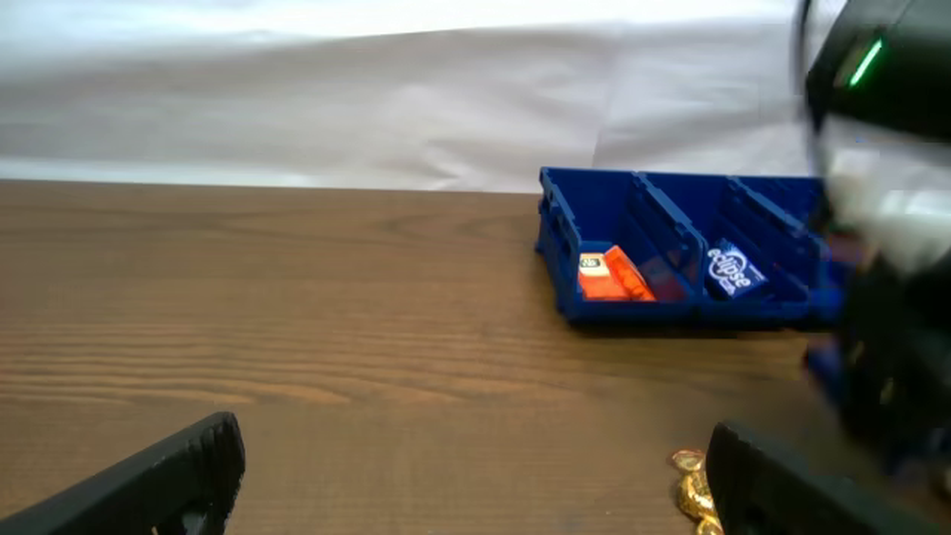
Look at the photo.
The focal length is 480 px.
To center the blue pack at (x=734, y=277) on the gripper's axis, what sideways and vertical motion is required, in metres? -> right 0.21 m, down 0.12 m
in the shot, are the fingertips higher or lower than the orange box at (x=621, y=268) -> lower
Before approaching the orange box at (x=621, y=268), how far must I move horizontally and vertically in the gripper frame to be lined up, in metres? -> right 0.12 m, down 0.11 m
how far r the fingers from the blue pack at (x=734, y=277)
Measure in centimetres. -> 40 cm
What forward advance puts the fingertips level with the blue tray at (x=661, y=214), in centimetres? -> 33 cm
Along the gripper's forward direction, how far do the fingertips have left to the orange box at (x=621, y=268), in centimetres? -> 31 cm
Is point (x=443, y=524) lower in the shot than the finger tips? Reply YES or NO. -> YES
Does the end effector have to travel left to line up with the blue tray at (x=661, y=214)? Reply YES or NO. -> NO
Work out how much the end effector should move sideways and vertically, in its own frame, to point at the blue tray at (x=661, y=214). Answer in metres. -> right 0.15 m, down 0.07 m
